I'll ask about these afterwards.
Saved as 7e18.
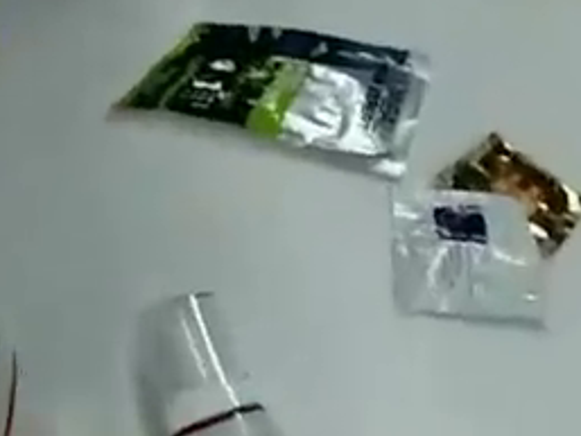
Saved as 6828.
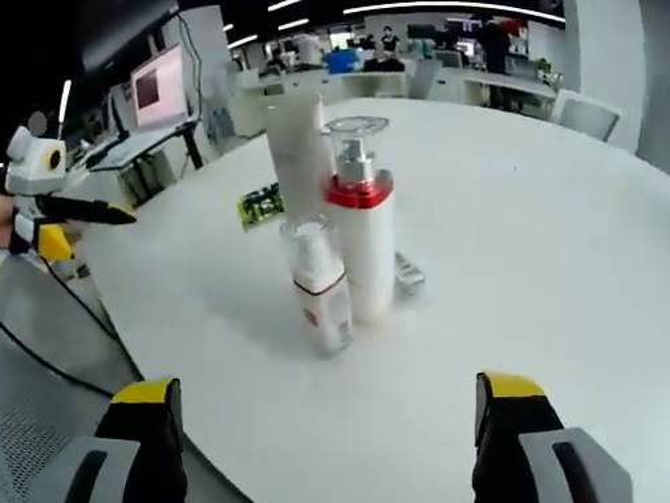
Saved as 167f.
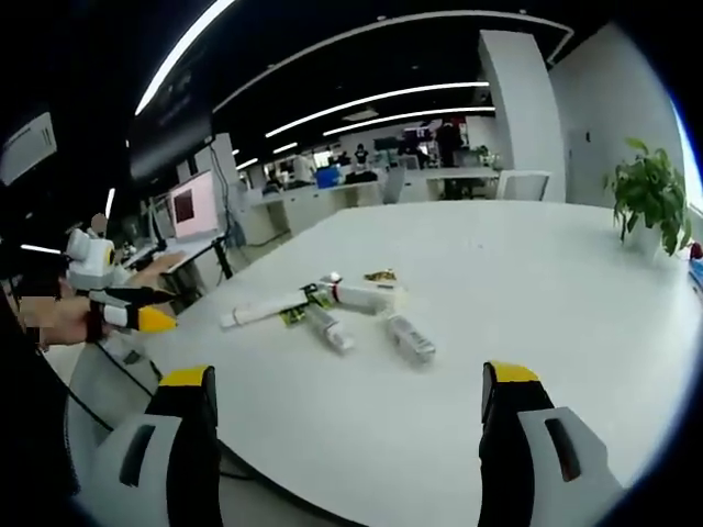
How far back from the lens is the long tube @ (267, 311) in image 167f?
The distance from the camera to the long tube @ (267, 311) in image 167f comes out to 448 mm.
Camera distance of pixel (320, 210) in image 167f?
Pixel (320, 210) in image 167f sits 2861 mm from the camera.
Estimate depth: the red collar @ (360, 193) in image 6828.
The camera sees the red collar @ (360, 193) in image 6828 at a depth of 169 mm.
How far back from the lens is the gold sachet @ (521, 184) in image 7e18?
The gold sachet @ (521, 184) in image 7e18 appears at a camera distance of 218 mm.
